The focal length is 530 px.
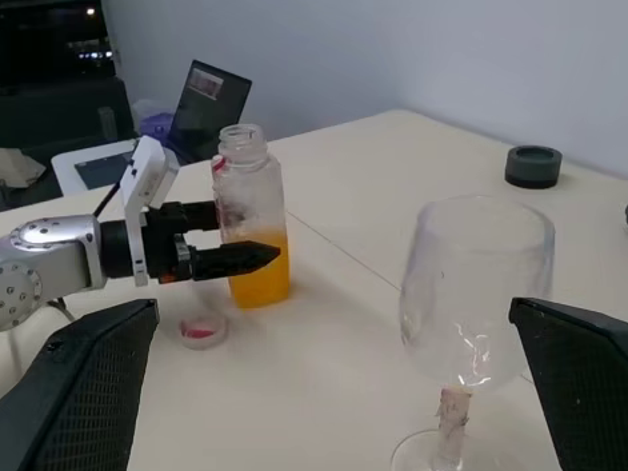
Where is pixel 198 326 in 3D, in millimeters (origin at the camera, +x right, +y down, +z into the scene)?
(-94, 74, 416)

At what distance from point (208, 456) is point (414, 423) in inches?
5.30

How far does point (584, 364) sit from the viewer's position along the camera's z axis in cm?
8.1

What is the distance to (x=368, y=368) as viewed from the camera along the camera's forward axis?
387 millimetres

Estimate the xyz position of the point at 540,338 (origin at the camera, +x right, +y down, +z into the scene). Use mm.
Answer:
(41, 19, 95)

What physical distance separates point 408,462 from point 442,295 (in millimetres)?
148

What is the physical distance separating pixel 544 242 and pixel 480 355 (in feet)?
0.18

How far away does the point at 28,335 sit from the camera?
419 mm

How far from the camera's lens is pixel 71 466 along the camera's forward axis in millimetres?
61

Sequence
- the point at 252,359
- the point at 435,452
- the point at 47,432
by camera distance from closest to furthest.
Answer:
the point at 47,432, the point at 435,452, the point at 252,359

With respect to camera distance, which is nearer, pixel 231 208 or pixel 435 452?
pixel 435 452

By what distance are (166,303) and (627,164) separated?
0.55 m

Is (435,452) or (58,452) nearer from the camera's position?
(58,452)

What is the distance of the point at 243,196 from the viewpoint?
0.40 metres

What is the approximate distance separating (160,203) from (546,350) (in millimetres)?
336

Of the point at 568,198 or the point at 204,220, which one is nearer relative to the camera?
the point at 204,220

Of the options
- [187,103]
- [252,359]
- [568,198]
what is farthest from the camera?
[187,103]

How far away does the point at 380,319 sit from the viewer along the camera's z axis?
1.429 feet

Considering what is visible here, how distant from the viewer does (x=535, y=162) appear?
61.4cm

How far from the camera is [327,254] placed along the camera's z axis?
525 mm

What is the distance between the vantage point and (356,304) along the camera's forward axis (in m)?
0.46

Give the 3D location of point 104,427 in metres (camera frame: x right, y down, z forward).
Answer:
(-0.029, 0.027, 0.071)

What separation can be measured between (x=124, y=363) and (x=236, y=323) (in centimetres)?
36.2
